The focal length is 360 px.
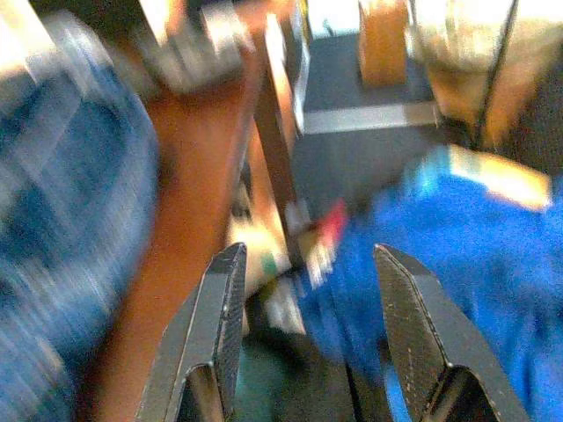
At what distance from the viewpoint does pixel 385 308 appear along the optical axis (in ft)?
0.353

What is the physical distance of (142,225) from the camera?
10.93 inches

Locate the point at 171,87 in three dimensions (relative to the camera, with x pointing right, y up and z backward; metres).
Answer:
(-0.129, 0.141, -0.429)

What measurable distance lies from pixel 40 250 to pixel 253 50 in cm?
38.6

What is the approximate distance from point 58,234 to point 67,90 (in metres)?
0.105

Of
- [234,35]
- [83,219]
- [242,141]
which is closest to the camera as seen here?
[83,219]

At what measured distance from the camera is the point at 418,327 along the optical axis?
81mm

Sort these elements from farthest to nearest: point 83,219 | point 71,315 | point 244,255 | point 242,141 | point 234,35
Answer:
point 234,35
point 242,141
point 83,219
point 71,315
point 244,255

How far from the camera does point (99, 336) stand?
0.215 meters

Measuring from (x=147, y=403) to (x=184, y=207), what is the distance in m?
0.241

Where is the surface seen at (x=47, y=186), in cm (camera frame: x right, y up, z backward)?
(-16.2, 1.3, -25.0)

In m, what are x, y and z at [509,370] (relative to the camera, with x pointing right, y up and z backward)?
(0.120, -0.086, -0.186)

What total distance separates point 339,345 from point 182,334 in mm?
229

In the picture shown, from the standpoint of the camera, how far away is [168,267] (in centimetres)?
25.2

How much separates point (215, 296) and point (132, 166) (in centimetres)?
23.7

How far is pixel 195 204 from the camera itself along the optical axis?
0.297 meters

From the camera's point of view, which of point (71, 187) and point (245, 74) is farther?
point (245, 74)

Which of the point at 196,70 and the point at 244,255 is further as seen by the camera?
the point at 196,70

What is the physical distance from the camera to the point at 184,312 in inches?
3.12

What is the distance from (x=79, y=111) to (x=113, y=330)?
15.7 cm

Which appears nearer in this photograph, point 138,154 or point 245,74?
point 138,154

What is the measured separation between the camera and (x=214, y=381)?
0.069 m

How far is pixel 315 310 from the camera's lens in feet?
0.985
